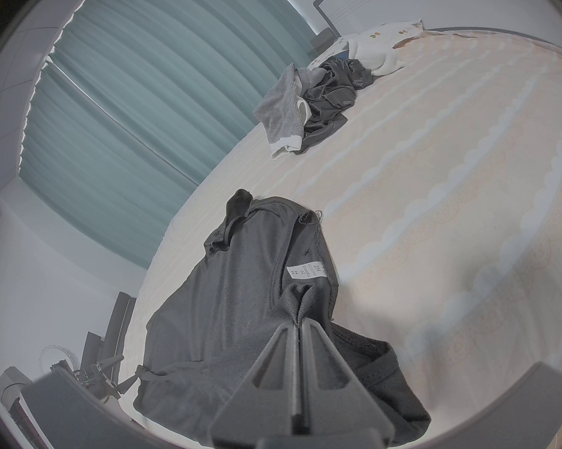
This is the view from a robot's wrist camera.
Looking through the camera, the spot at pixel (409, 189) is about 13.7 centimeters away.
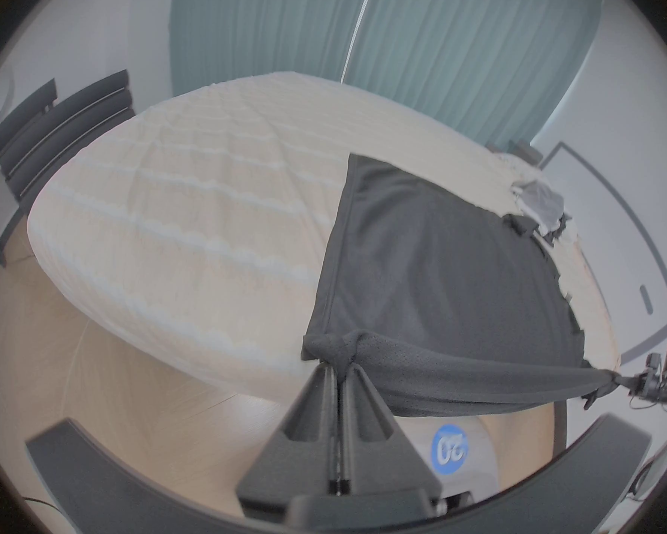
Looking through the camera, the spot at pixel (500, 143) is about 120.0 centimeters away.
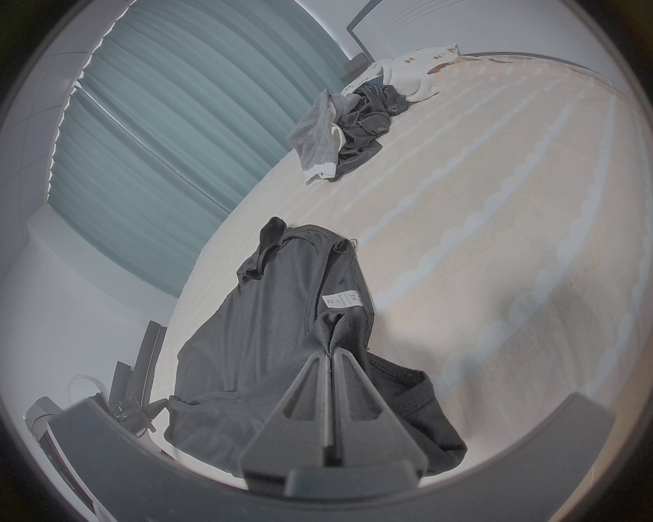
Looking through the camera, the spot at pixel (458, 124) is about 19.3 centimeters away.
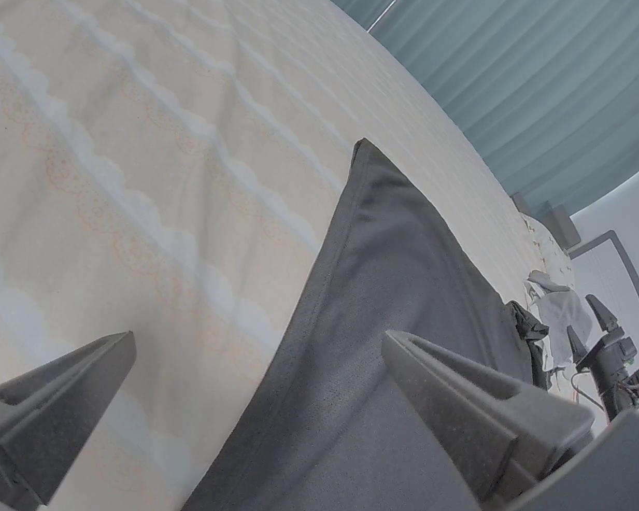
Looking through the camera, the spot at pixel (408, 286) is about 25.5 centimeters away.
